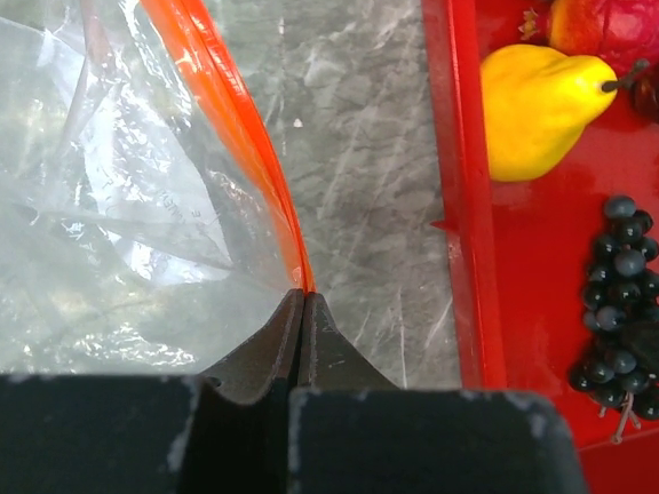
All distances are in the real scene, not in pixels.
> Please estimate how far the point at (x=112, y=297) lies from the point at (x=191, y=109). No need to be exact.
125 mm.
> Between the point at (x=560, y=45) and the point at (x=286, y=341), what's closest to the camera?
The point at (x=286, y=341).
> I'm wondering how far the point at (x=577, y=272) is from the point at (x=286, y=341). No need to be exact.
287 mm.
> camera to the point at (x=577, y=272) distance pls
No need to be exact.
317 mm.
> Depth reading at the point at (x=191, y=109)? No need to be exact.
263 mm.
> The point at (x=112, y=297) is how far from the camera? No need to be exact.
274 mm.
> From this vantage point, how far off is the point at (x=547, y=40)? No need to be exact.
263 mm.
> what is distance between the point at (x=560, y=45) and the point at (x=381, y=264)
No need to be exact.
164 mm.
